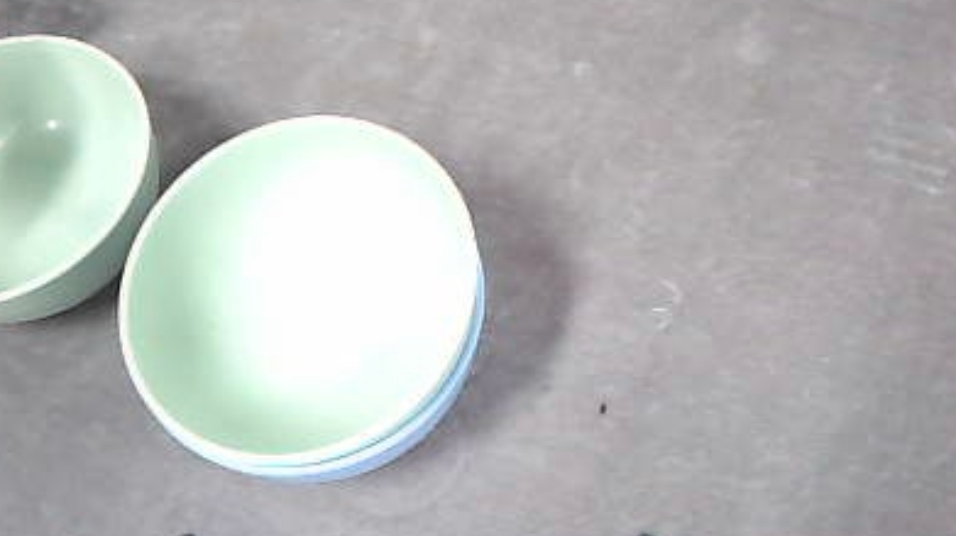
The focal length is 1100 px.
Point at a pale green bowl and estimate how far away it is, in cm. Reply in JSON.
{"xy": [304, 275], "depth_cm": 46.1}
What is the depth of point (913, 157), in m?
0.453
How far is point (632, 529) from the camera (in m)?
0.408
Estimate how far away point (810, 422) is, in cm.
41.2
